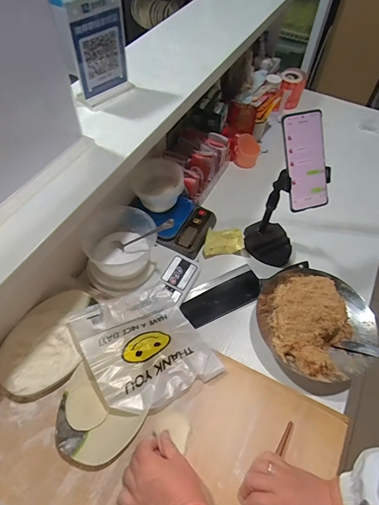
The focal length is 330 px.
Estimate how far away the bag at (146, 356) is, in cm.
59.8
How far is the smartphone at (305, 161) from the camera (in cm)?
57.4
